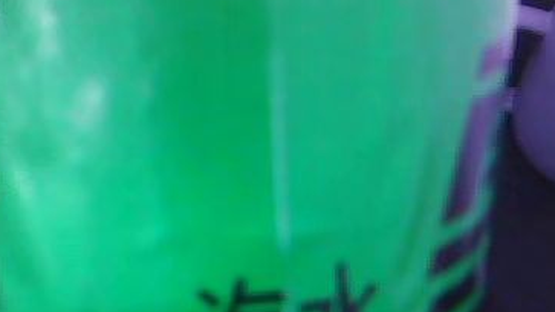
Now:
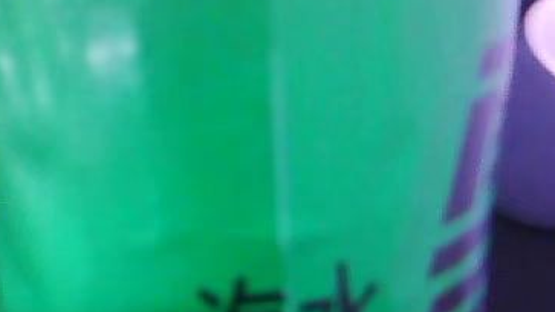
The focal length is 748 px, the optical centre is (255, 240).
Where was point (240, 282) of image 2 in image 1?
moved
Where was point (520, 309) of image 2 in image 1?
out of view
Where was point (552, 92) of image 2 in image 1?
out of view
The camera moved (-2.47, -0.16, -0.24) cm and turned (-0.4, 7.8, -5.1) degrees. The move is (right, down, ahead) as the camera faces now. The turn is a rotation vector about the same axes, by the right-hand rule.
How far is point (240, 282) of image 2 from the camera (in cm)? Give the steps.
In image 1: it moved, so can't triangulate
Depth by eye ≈ 5.8 cm
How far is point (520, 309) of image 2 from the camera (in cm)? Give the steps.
In image 1: out of view, so can't triangulate
Depth by eye ≈ 33.3 cm
